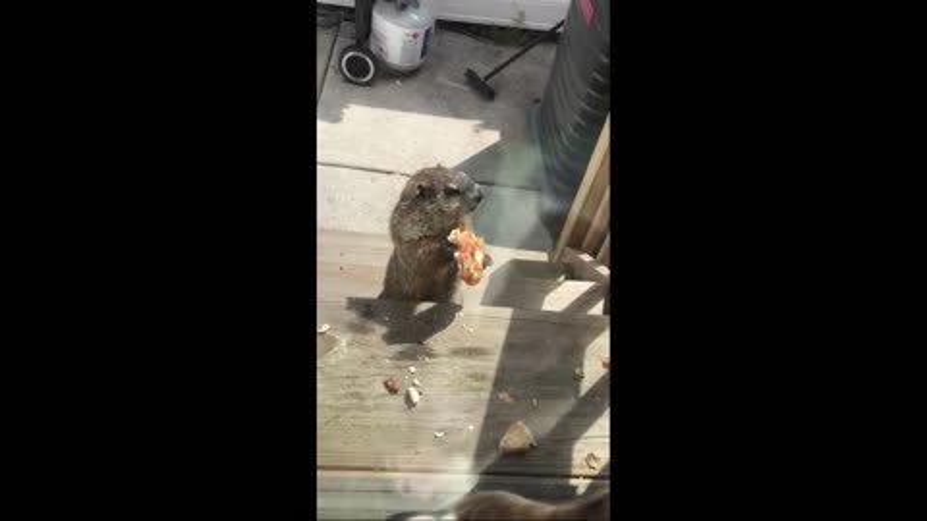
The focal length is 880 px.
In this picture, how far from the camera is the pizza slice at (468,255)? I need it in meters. About 1.896 m from the camera.
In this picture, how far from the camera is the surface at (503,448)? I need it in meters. About 1.319 m from the camera.
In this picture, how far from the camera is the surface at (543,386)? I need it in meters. About 1.396 m from the camera.
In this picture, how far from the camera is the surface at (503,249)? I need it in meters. About 2.355 m from the camera.
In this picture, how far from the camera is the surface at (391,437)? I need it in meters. About 1.320 m from the camera.
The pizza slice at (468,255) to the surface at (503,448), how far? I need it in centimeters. ~64.8 cm
